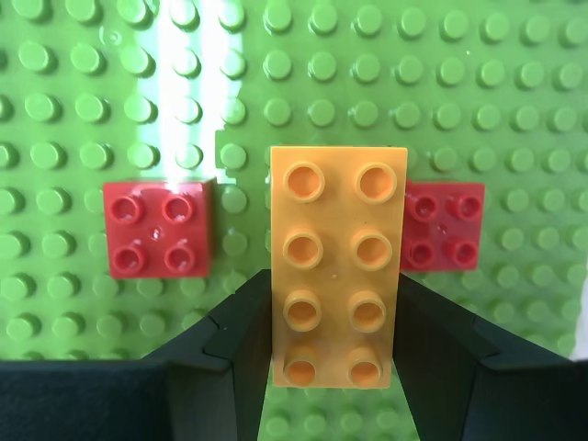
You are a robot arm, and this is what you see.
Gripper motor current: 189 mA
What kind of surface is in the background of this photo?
It is a green baseplate covered in round studs.

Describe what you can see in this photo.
A black gripper holds an orange toy brick with eight studs over a green studded baseplate. Two red bricks are on the baseplate, one to the left of the orange brick and one partly hidden behind its right side. A bright reflection shows on the baseplate at the upper left.

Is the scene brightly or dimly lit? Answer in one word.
Brightly

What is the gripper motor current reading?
The gripper motor current is 189 mA.

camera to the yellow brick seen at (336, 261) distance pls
8.9 centimeters

